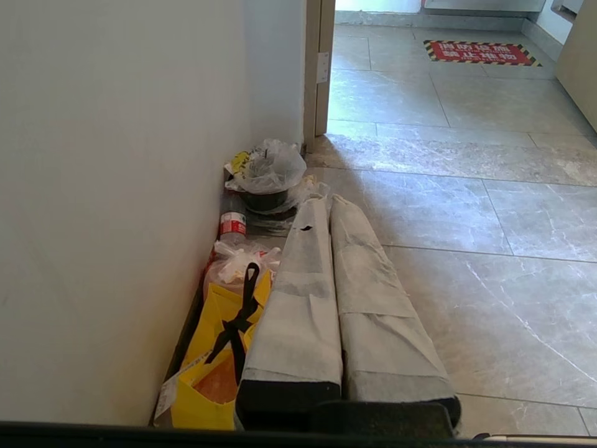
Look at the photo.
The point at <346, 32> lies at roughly 108 in from the camera.
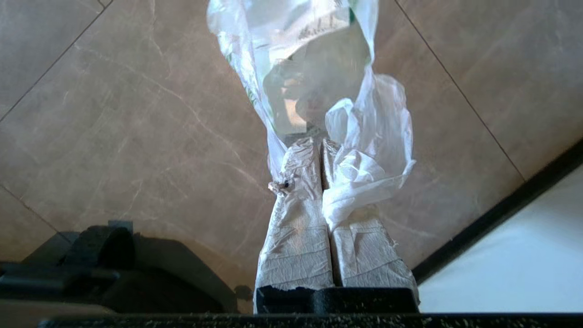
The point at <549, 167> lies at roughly 26 in from the camera.
